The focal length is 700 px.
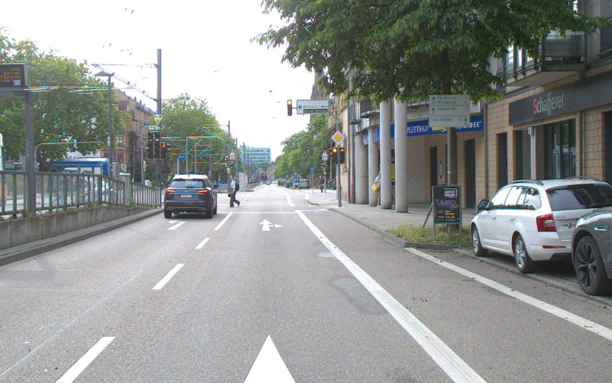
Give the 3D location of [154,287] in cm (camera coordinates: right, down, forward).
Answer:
(-214, 129, 992)

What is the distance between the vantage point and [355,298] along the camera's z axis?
908cm

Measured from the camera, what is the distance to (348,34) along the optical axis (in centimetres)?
1591

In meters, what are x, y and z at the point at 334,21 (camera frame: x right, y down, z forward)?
(0.63, -3.60, 15.69)

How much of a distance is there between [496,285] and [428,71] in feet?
27.1

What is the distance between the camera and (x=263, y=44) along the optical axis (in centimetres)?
1880

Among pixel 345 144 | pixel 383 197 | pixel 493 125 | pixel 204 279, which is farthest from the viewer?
pixel 345 144

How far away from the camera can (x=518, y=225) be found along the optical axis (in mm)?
12022

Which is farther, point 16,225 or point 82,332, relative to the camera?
point 16,225

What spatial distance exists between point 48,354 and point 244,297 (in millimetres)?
3396

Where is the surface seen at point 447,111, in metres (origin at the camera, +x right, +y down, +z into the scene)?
(3.43, -1.86, 17.22)

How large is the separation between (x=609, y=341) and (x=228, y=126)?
238 feet

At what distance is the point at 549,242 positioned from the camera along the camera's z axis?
1101 centimetres

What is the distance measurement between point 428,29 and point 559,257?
600 cm

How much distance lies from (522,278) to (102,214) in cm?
1429

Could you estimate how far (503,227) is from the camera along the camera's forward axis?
12.9 m

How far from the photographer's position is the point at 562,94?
2159cm

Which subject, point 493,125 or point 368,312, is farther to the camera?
point 493,125

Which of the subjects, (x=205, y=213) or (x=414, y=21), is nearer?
(x=414, y=21)

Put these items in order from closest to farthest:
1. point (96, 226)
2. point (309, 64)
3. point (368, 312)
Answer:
point (368, 312) < point (309, 64) < point (96, 226)

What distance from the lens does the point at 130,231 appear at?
2030 cm

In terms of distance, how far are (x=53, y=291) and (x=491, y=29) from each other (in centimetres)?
1370

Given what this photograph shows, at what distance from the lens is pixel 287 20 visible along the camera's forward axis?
1844 centimetres
